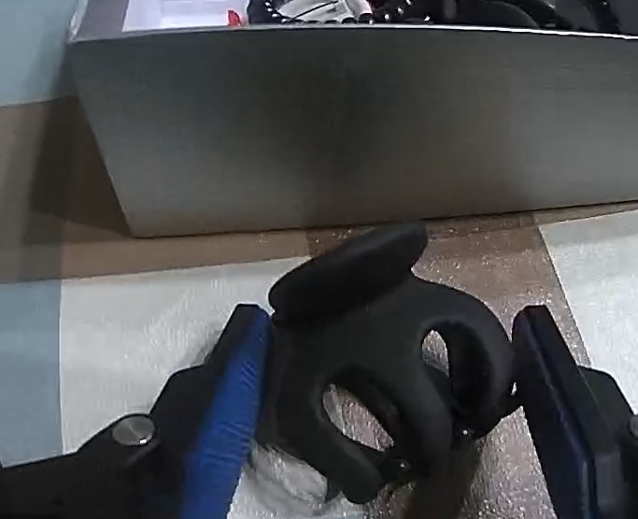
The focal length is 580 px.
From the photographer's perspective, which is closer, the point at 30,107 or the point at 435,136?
the point at 435,136

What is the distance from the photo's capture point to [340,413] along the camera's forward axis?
124 mm

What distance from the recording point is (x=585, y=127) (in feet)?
0.396

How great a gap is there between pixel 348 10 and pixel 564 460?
138mm

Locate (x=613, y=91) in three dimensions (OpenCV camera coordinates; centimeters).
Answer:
(6.4, -3.6, 11.0)

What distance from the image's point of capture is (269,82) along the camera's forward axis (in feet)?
0.329

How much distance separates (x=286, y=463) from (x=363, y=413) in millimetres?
20

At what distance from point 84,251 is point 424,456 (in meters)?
0.095

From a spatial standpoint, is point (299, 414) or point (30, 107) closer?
point (299, 414)

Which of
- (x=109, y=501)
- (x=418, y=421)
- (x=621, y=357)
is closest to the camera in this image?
(x=109, y=501)

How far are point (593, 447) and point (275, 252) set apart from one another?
0.091 meters

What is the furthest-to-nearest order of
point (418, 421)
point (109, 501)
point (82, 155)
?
point (82, 155)
point (418, 421)
point (109, 501)

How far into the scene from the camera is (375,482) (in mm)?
103

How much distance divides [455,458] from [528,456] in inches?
0.69

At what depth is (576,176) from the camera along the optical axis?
0.457 ft

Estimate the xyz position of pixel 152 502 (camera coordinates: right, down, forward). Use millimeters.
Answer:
(-23, 34, 73)

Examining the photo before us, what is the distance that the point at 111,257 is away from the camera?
139 millimetres

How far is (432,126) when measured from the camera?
4.54 inches

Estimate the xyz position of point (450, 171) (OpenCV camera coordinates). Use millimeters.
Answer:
(31, -20, 131)

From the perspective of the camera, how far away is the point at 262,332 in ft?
0.367

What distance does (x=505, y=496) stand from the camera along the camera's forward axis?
11.7 cm

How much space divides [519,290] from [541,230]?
21 millimetres

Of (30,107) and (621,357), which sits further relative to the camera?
(30,107)
